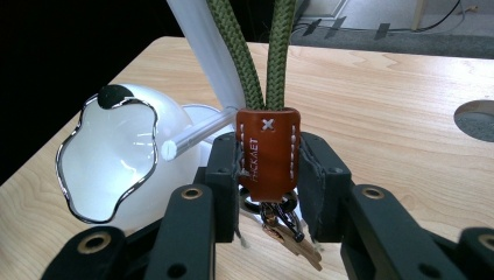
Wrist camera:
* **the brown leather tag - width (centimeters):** 1.9
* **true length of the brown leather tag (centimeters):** 3.1
